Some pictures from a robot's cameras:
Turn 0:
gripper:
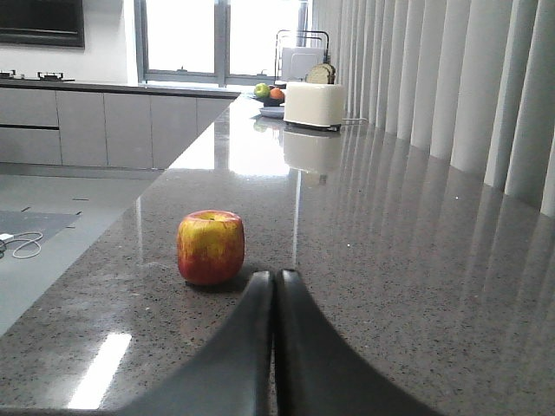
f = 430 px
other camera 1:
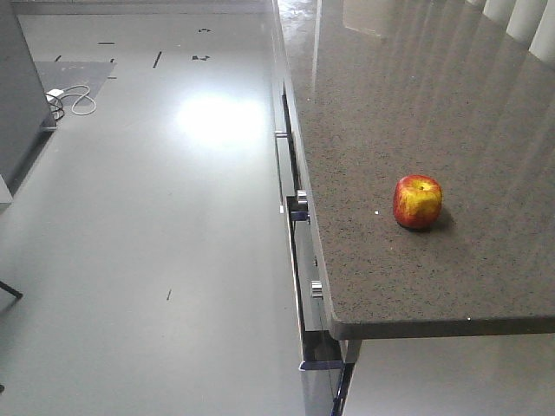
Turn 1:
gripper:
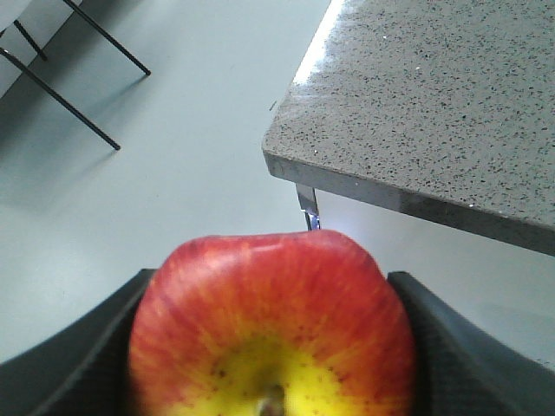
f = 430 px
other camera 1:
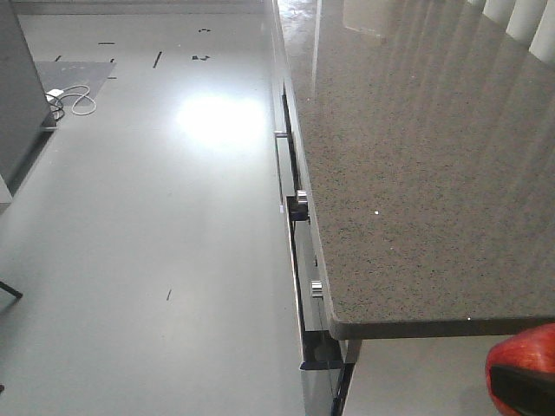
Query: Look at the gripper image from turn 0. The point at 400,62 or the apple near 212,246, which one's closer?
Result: the apple near 212,246
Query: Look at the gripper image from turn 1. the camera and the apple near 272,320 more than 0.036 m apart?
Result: yes
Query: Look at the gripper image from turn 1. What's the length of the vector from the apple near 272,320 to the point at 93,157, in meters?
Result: 1.57 m
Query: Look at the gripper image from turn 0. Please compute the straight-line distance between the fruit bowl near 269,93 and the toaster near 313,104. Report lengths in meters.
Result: 0.84 m
